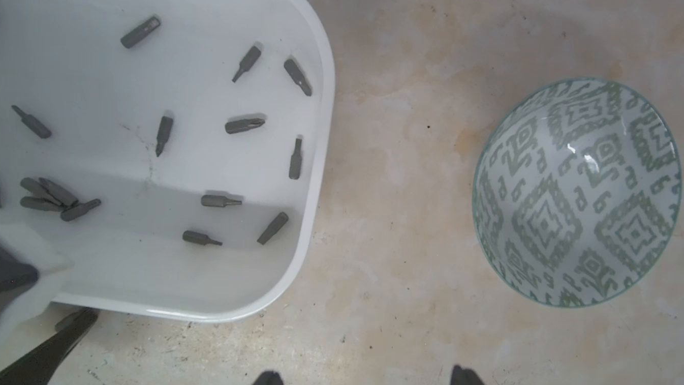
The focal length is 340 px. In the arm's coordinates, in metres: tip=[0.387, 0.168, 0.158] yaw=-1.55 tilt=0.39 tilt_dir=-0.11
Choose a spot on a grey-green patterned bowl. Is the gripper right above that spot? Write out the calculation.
Grey-green patterned bowl: at (576, 180)
Spot straight below the gripper: (359, 236)
Error right in the picture ≈ 0.147 m
Error up in the picture ≈ 0.038 m
Picture right, in the arm's axes = (cos(yaw), sin(yaw)) = (cos(-1.55), sin(-1.55)) = (0.021, -1.000)
Picture up, in the arm's axes = (-sin(yaw), cos(yaw)) = (1.000, 0.021)
Move = error right * picture right + error up * picture up = 0.147 * (0.021, -1.000) + 0.038 * (1.000, 0.021) = (0.041, -0.146) m
Target = tip + move = (0.387, 0.168) + (0.041, -0.146) = (0.428, 0.022) m
Distance to move = sqrt(0.041^2 + (-0.146)^2) = 0.152 m
Lined up (within 0.02 m)? 0.152 >= 0.02, so no
